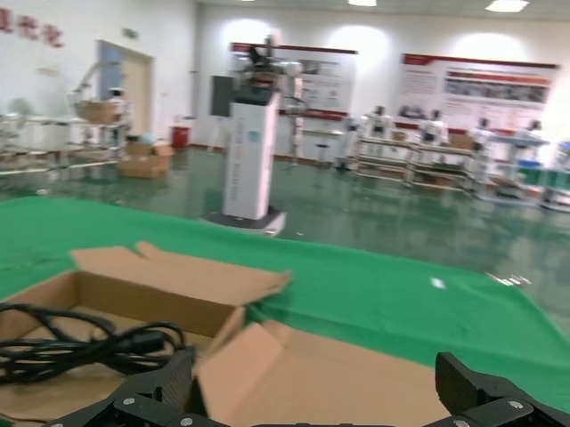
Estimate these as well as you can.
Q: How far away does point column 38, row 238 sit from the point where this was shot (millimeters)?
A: 693 mm
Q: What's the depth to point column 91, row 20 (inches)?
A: 200.6 in
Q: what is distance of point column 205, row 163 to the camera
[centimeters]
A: 610.2 cm
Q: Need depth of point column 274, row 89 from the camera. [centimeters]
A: 251.7 cm
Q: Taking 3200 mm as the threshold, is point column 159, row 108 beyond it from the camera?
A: Yes
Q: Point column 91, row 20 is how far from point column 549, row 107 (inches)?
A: 285.3 in
